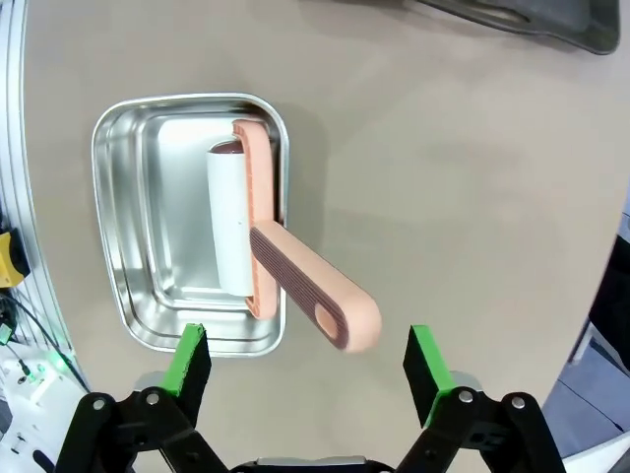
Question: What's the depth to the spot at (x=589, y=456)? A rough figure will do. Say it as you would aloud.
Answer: fifty-three centimetres

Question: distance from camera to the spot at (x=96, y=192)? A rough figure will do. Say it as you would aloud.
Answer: twenty centimetres

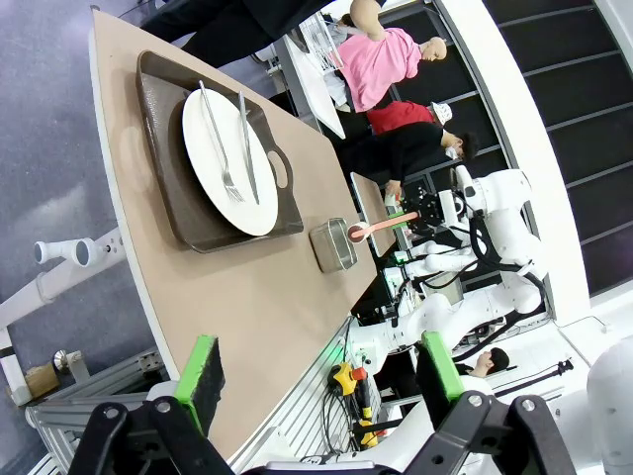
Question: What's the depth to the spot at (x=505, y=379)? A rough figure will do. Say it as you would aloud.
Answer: three hundred seventy-five centimetres

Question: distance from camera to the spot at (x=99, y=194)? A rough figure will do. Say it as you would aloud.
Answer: one hundred twenty-five centimetres

